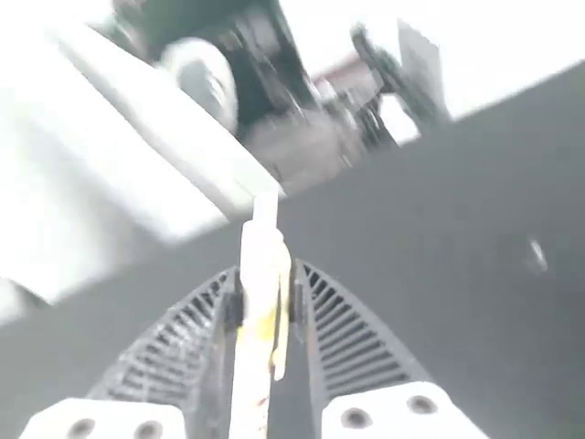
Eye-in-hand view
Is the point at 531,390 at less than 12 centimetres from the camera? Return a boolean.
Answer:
false
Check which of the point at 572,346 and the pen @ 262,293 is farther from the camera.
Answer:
the point at 572,346
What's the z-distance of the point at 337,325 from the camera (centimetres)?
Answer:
10.6 centimetres
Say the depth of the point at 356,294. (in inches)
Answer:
13.7 inches
